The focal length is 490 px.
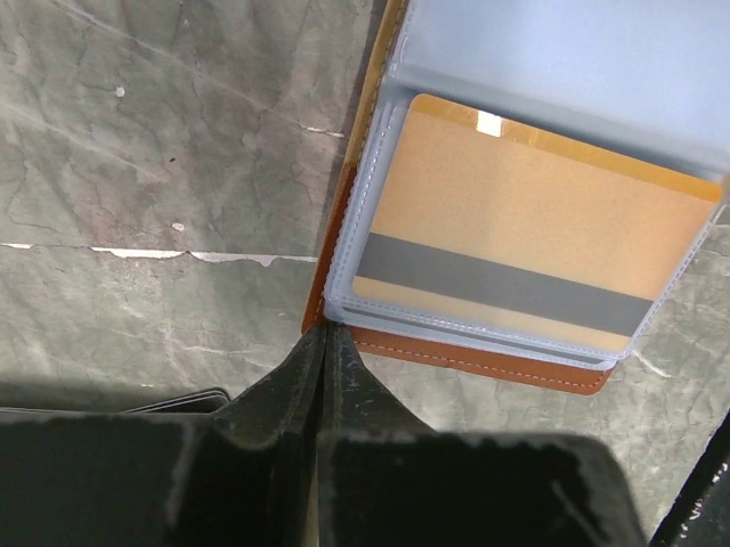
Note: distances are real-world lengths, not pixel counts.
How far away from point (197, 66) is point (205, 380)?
0.096 m

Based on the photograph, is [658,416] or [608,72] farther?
[658,416]

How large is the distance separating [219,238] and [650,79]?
0.114m

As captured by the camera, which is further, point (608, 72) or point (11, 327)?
point (11, 327)

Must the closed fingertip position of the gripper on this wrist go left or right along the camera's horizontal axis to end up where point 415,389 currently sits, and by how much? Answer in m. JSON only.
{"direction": "right", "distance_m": 0.028}

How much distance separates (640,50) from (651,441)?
14.7 cm

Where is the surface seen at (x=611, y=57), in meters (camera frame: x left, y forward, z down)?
(-0.056, 0.113, -0.049)

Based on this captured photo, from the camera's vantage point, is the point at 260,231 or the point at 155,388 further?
the point at 155,388

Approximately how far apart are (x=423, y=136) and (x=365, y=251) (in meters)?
0.033

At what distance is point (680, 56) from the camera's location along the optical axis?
0.114m

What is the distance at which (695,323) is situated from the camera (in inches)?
6.46

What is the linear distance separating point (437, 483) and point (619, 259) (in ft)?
0.404

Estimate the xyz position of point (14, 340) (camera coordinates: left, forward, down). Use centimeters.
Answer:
(10.8, 14.7, 2.0)

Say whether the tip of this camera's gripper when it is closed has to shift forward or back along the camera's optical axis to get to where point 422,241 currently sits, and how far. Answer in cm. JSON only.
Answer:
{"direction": "back", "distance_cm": 2.0}

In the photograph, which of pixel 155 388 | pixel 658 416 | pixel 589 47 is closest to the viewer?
pixel 589 47

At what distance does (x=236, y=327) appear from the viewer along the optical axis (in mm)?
151

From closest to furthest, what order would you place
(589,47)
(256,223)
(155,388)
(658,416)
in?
(589,47)
(256,223)
(155,388)
(658,416)

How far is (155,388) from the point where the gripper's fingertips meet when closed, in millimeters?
62

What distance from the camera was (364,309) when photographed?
138mm

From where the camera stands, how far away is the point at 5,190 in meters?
0.125

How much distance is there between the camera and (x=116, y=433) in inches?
1.29

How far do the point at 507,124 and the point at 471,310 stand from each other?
5.1 cm

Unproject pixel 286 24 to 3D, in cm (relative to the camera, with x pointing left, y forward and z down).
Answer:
(1.8, 11.3, -5.7)

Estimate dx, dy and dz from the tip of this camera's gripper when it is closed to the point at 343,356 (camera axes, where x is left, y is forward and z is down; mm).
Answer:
(-6, -37, 0)

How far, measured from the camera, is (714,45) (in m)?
0.113

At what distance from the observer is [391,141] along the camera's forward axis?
0.117 m

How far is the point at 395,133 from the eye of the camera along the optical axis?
0.116 m
